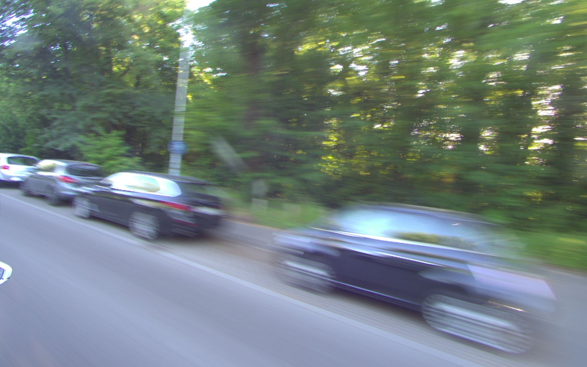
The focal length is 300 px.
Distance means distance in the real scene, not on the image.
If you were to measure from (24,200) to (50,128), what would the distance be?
1550 cm

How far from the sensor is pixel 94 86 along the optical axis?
20.7 metres

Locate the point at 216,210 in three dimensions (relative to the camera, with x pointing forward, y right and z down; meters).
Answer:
(6.98, -1.81, 0.42)

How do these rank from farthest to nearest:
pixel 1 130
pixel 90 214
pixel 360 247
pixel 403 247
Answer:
1. pixel 1 130
2. pixel 90 214
3. pixel 360 247
4. pixel 403 247

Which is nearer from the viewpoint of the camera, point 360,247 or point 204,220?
point 360,247

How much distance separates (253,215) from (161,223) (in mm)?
5027

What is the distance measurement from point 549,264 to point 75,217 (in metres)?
15.0

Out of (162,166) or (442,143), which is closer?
(442,143)

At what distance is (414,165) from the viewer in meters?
14.6

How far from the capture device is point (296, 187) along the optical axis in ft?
39.3

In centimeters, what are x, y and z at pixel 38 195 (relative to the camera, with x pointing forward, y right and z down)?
(1057, -898, 12)

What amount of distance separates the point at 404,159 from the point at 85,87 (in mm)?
20992

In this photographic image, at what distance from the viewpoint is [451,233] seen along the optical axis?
3.79 meters

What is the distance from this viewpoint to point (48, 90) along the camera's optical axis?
1838cm

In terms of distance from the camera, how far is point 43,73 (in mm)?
19014

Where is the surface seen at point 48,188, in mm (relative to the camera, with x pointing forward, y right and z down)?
(10026, -8176, -96)

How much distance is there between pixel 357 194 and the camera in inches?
721

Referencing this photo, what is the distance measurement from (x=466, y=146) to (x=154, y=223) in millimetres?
13088

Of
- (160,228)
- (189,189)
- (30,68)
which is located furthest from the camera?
(30,68)

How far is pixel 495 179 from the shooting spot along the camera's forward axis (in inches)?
512

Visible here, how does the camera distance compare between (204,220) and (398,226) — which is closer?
(398,226)

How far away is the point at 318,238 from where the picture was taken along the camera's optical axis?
15.3 feet

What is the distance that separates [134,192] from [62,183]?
14.4 feet
